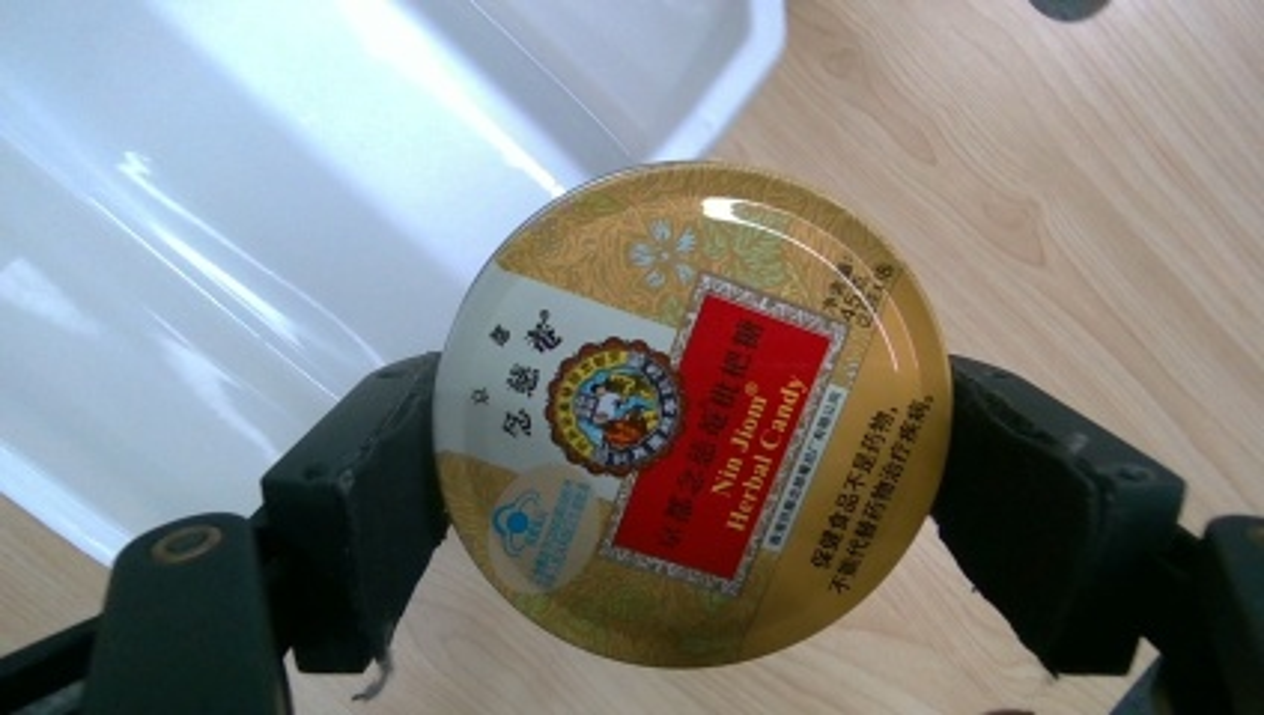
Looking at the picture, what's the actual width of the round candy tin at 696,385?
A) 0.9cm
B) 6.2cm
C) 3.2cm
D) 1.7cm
B) 6.2cm
